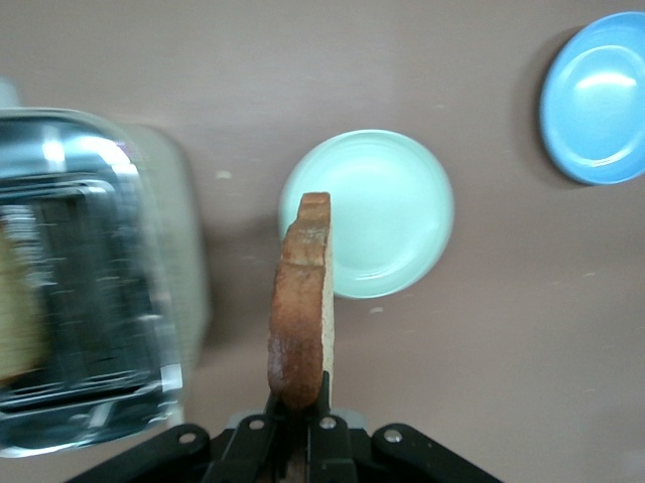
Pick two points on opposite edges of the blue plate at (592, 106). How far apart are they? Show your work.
True span ≈ 18.8 cm
Edge pixels: (592, 23), (592, 183)
Apparent span = 183 - 23 = 160 px
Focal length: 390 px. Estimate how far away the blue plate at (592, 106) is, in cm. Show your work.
Depth = focal length * true span / apparent span = 390 * 18.8 / 160 = 45.8 cm
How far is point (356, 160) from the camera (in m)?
0.46
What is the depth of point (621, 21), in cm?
46.1
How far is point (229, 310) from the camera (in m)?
0.48
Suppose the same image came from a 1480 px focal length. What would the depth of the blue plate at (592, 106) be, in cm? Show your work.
Depth = focal length * true span / apparent span = 1480 * 18.8 / 160 = 173.9 cm
